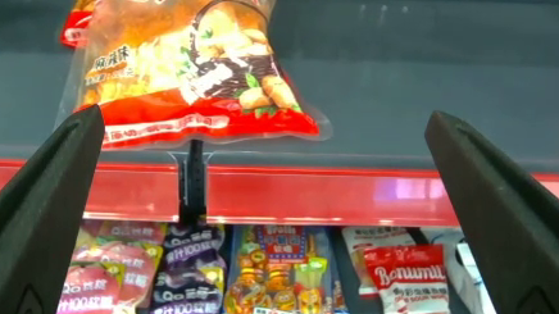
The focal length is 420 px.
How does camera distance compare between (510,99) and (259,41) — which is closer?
(259,41)

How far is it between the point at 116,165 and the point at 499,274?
0.807 feet

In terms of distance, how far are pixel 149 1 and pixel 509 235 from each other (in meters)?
0.275

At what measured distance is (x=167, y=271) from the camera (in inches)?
25.80

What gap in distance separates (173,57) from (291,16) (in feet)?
0.713

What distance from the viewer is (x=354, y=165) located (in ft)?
1.032

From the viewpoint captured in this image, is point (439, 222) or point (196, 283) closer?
point (439, 222)

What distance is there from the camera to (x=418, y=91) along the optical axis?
1.264 feet

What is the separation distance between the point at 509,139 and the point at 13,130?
396 millimetres

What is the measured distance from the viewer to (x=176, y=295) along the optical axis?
0.631 metres

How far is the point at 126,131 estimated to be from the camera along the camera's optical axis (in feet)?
0.907

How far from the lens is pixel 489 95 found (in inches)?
15.52

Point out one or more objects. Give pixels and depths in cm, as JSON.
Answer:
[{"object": "red snack bag", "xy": [180, 45], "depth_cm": 28.3}]

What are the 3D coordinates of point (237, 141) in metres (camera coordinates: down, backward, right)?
(-0.011, -0.302, -0.031)

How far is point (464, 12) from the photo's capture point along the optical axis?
500 millimetres

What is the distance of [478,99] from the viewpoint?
38.8 centimetres

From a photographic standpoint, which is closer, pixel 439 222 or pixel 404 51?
pixel 439 222

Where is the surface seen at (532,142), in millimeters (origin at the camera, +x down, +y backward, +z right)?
(-12, -354, 201)
